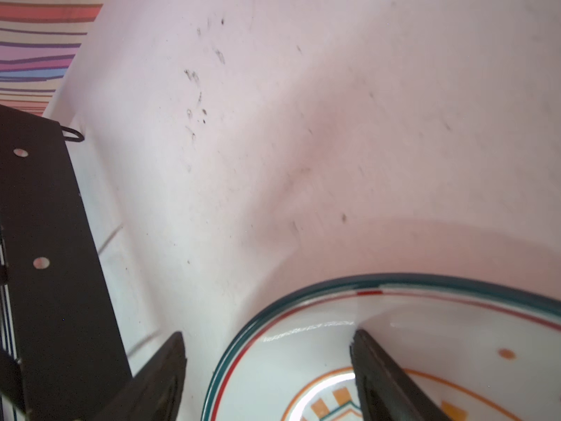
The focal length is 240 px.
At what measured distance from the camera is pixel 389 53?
0.11 metres

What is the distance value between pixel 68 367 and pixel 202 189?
4.76 inches

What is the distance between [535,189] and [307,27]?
0.12 meters

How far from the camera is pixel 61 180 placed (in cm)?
18.4

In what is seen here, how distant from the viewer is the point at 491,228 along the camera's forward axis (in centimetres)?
8.9

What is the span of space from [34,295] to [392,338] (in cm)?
19.5

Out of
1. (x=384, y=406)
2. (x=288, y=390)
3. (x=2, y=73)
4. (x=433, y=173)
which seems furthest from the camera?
(x=2, y=73)

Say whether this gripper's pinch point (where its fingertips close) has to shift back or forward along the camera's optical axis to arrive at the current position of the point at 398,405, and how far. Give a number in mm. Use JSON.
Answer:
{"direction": "back", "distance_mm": 28}

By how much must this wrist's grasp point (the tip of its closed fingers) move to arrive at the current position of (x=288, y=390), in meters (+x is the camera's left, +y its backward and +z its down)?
(-0.011, -0.025, 0.034)

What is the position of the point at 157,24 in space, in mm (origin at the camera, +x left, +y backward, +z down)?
(100, -184, -141)

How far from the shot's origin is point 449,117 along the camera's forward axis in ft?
0.32

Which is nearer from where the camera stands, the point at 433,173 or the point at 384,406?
the point at 384,406

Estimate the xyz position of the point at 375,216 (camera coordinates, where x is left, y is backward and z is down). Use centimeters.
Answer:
(-4.1, -10.7, 0.3)

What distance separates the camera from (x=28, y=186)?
0.16 metres

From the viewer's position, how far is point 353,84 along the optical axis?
11.3cm

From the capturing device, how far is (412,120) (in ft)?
0.33

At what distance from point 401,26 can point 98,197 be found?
25.8 cm

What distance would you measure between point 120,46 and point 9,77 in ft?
0.69

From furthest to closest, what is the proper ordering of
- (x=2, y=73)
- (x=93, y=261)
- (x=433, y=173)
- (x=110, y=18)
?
(x=2, y=73), (x=110, y=18), (x=93, y=261), (x=433, y=173)

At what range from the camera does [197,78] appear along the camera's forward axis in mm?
160

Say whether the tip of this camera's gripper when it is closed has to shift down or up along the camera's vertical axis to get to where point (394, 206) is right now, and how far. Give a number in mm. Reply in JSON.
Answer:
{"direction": "up", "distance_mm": 52}

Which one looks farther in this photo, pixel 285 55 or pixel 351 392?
pixel 285 55

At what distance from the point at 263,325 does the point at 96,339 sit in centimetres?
11.2

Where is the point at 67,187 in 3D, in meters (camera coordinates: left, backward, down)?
(0.178, -0.185, -0.018)

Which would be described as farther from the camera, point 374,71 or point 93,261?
point 93,261

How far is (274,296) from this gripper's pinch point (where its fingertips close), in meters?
0.03

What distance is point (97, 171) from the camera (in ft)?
0.71
